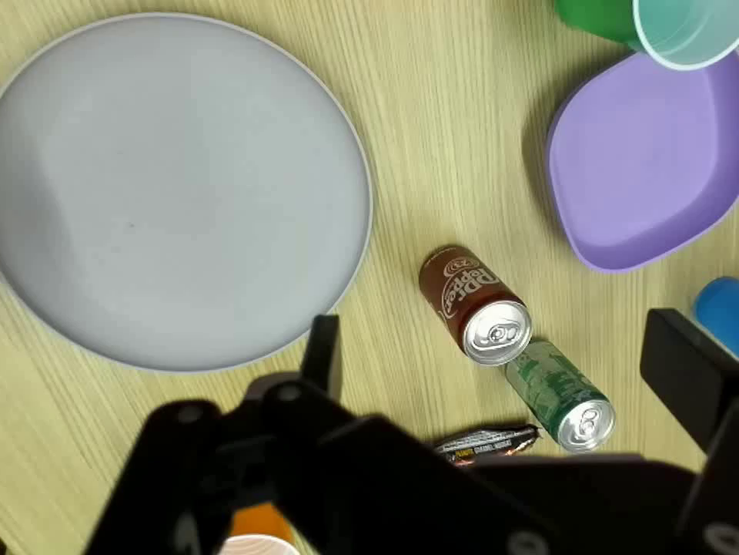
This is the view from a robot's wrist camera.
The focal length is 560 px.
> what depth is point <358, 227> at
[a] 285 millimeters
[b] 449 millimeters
[b] 449 millimeters
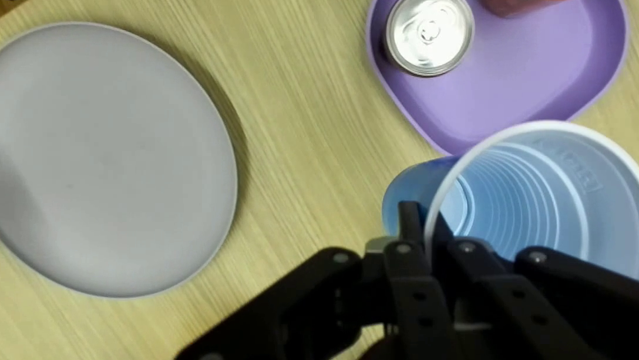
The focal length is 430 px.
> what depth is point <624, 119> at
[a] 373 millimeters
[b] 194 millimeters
[a] 373 millimeters
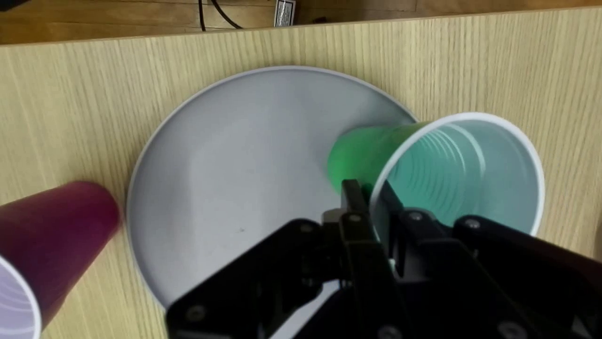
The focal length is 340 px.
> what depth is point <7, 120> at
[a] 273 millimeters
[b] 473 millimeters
[a] 273 millimeters
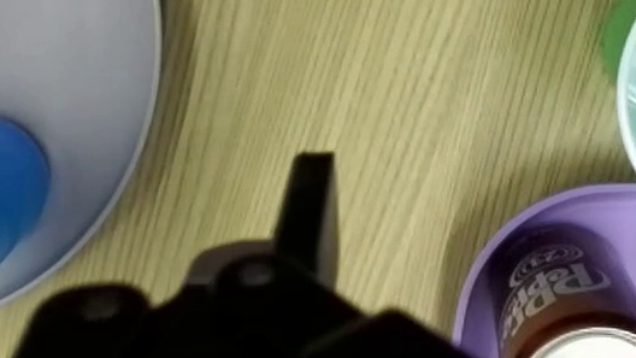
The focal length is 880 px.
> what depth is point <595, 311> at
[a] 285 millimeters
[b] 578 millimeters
[a] 285 millimeters
